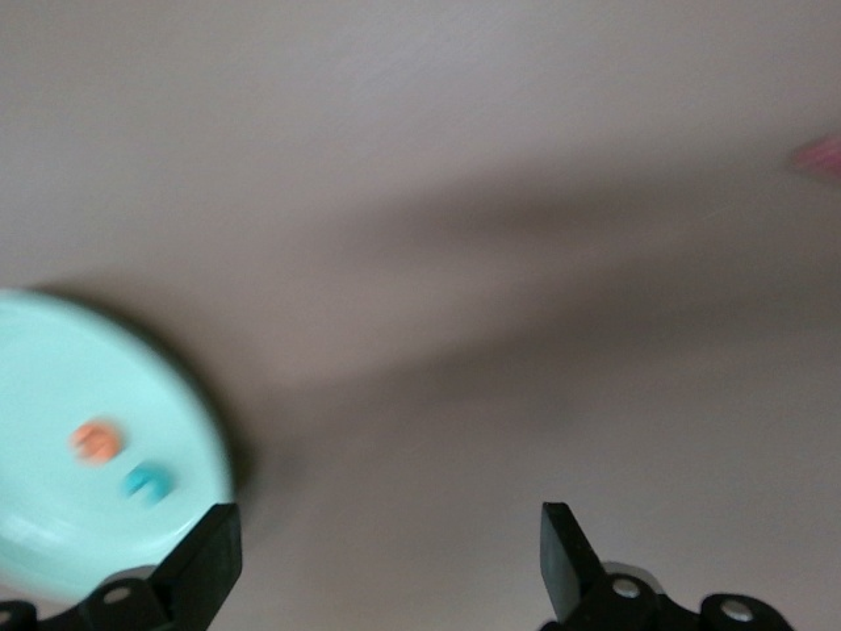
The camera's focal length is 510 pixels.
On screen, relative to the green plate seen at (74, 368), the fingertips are lower.
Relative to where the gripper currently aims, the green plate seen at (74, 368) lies 179 millimeters to the left and 27 millimeters up.
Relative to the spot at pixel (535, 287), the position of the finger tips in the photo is lower.
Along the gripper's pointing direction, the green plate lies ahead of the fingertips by 110 millimeters.
